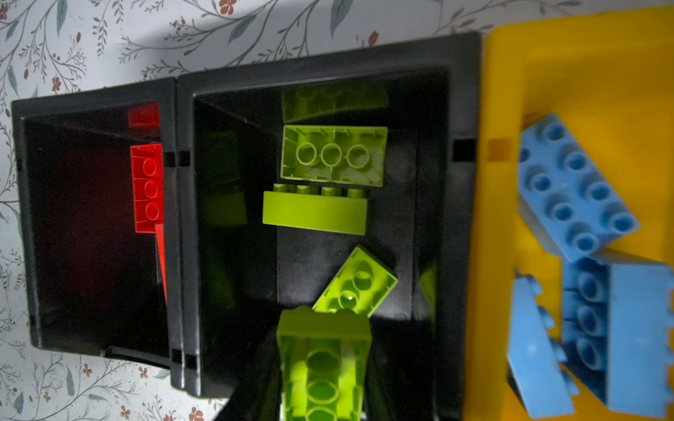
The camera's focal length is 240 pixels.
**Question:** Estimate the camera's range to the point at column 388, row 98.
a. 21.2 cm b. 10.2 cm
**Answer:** b. 10.2 cm

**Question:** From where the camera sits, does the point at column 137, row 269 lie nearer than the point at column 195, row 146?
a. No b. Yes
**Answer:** a. No

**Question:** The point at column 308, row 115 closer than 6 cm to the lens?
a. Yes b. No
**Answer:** b. No

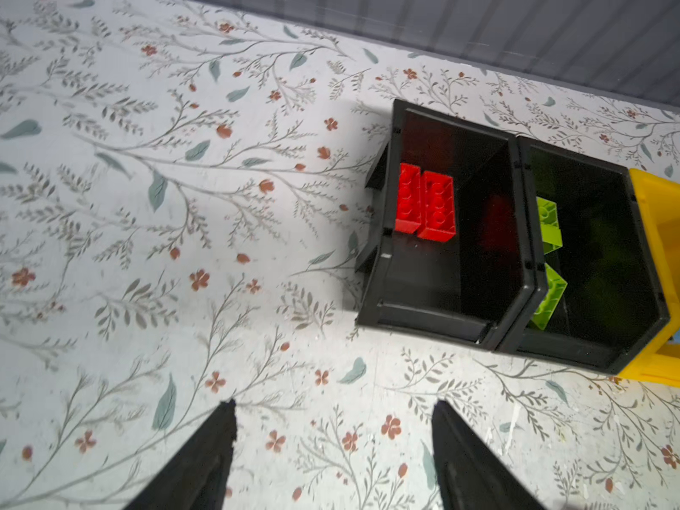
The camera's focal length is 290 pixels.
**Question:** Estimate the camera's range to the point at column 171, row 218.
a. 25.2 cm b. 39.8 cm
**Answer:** a. 25.2 cm

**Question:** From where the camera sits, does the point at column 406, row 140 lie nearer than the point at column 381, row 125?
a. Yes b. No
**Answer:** a. Yes

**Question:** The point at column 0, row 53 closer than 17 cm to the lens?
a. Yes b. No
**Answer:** b. No

